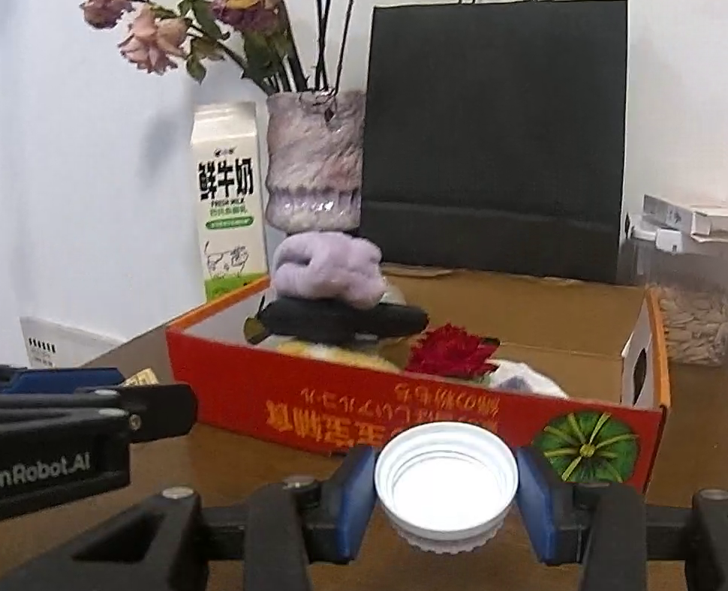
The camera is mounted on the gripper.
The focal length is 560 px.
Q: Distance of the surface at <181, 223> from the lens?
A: 82.4 centimetres.
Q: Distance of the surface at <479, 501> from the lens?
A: 12.1 centimetres.
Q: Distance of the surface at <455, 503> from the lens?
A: 12.1 centimetres.
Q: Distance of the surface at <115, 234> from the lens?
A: 90.4 centimetres.
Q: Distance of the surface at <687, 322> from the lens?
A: 43.2 centimetres.
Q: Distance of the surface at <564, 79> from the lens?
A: 42.6 centimetres.
